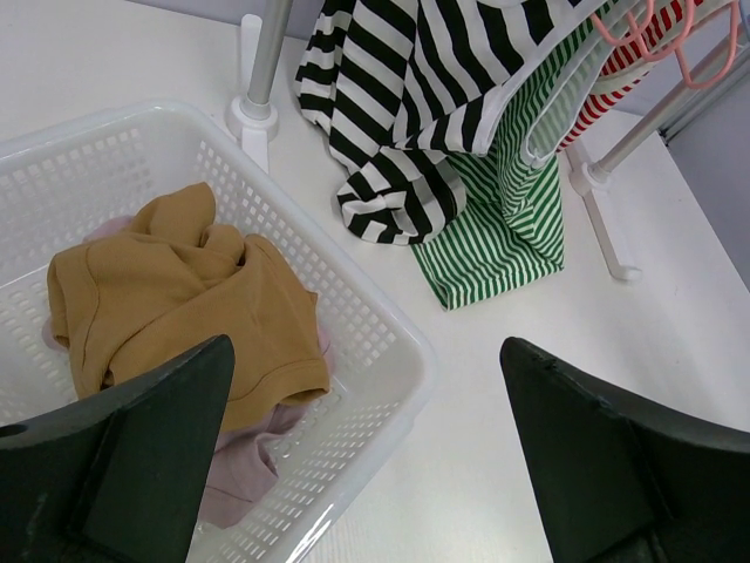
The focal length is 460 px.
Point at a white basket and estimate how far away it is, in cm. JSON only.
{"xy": [87, 170], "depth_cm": 37.7}
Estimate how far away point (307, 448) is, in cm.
38.7
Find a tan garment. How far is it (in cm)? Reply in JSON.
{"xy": [142, 293], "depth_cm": 28.4}
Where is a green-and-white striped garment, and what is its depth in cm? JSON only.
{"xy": [504, 243], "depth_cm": 54.3}
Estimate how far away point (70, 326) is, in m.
0.29
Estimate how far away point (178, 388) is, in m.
0.10
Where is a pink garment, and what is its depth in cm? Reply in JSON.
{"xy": [243, 469], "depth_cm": 33.3}
